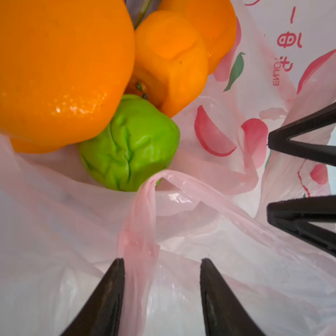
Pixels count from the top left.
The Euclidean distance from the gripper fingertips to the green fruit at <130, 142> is 3 in.
